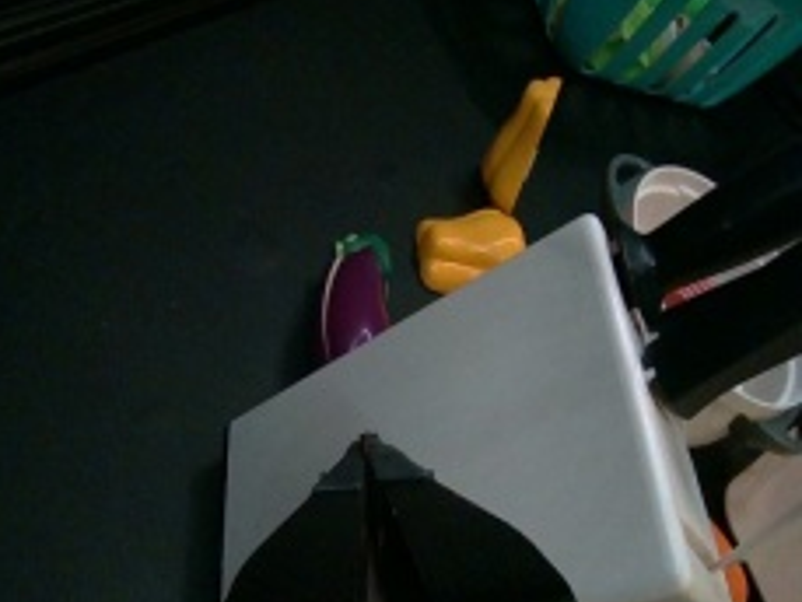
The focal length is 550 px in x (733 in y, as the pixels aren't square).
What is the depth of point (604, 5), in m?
0.375
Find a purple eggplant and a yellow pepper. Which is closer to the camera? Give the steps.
Purple eggplant: at (355, 292), depth ≈ 23.7 cm
Yellow pepper: at (467, 253), depth ≈ 28.8 cm
Depths: 23.7 < 28.8
Answer: purple eggplant
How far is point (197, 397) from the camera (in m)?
0.232
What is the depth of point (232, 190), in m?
0.276
